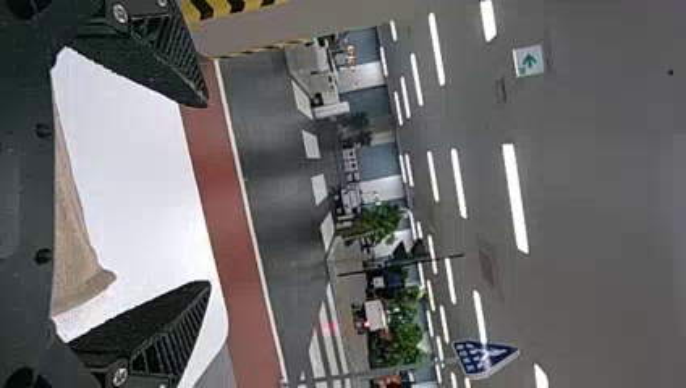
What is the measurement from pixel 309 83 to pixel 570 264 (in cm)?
699.1

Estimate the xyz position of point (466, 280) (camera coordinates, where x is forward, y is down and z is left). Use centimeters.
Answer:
(687.0, 172.8, -232.2)

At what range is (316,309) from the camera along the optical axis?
518.5 centimetres

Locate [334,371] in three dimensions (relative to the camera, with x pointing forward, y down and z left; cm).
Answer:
(535.5, 273.8, 21.8)

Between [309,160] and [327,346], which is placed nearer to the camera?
[327,346]

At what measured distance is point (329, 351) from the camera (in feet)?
17.377

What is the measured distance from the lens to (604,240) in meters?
2.583

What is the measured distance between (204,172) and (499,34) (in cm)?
326.1

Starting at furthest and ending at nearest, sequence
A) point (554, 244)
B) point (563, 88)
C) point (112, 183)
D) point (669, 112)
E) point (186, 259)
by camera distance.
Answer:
point (554, 244) → point (563, 88) → point (669, 112) → point (186, 259) → point (112, 183)

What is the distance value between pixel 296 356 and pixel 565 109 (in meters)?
3.549

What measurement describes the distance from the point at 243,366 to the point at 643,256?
9.408 feet

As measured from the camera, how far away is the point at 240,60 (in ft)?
12.605

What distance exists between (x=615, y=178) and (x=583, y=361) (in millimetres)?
1871

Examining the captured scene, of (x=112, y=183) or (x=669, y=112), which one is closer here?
(x=112, y=183)

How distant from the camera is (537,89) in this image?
123.55 inches

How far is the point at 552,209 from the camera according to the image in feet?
10.682

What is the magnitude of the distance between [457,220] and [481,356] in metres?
4.262

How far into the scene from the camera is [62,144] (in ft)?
1.061

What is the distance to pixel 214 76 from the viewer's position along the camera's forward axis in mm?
2985

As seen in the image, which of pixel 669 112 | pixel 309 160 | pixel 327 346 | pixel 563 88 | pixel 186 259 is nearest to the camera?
pixel 186 259

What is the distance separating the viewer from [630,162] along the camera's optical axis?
2.179 metres

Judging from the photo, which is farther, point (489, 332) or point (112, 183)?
point (489, 332)

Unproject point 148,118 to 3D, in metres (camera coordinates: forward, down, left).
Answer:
(0.455, -0.096, 0.261)
